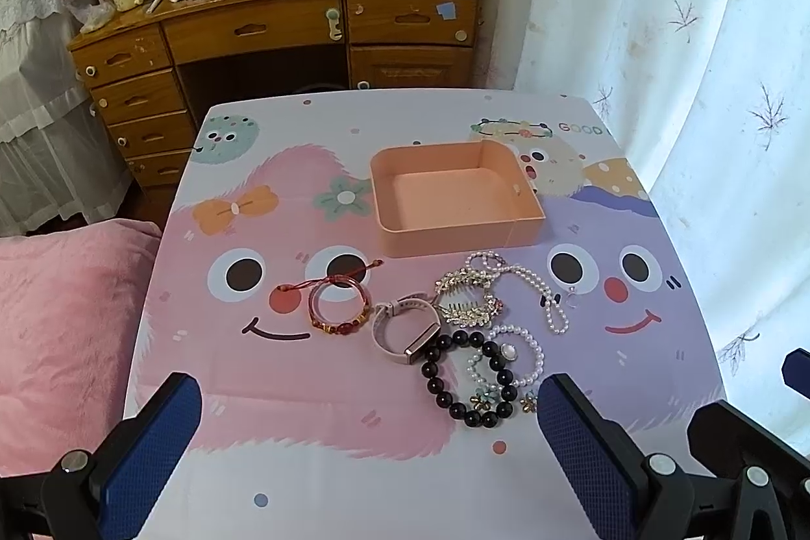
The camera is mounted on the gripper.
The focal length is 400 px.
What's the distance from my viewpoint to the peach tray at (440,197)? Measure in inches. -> About 18.6 in from the camera.
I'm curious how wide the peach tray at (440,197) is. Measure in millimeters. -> Approximately 184 mm.
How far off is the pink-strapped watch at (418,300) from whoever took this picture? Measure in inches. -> Close to 15.0 in.
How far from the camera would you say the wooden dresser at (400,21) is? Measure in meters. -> Approximately 0.876 m.
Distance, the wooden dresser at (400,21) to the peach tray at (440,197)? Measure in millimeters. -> Looks like 669 mm.
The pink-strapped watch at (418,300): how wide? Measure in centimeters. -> 6.8 cm
